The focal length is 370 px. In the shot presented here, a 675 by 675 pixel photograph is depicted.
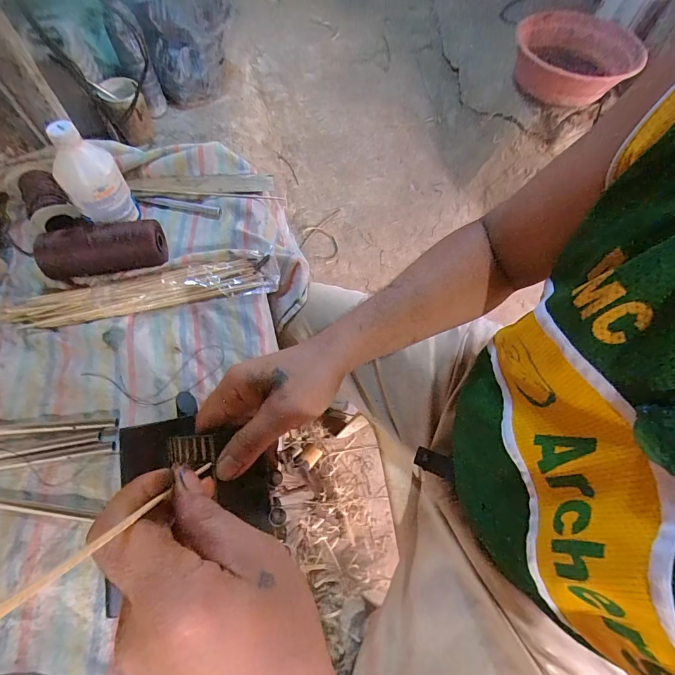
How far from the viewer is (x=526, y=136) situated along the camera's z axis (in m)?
1.044

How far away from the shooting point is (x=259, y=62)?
108.7 cm

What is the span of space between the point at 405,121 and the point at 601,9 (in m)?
0.577

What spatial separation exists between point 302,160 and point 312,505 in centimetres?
94.2

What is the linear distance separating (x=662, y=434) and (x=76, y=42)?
1.162m

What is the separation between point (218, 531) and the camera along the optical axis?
0.185m

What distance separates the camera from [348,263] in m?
1.076

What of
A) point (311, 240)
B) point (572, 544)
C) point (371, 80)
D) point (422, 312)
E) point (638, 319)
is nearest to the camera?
point (638, 319)

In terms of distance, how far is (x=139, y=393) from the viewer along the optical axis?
45.0 cm

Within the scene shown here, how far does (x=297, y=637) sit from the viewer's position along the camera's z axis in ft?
0.527

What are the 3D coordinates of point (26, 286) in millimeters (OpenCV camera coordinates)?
(-428, -71, 489)

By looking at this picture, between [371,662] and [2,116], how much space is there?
0.794 m

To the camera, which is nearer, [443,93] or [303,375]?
[303,375]

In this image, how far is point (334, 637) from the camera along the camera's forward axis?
801 millimetres

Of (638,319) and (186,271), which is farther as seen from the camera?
(186,271)

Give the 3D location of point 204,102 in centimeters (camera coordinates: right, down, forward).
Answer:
(-35.8, -63.0, 94.9)

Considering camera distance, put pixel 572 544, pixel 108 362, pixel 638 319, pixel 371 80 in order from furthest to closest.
pixel 371 80, pixel 108 362, pixel 572 544, pixel 638 319

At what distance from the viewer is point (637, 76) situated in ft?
3.079

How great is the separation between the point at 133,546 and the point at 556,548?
0.254 m

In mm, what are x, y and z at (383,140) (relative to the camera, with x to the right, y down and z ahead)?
(140, -623, 1155)

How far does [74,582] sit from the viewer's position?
371mm

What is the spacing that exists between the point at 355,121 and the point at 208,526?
1.235 meters

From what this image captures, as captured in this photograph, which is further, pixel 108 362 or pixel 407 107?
pixel 407 107
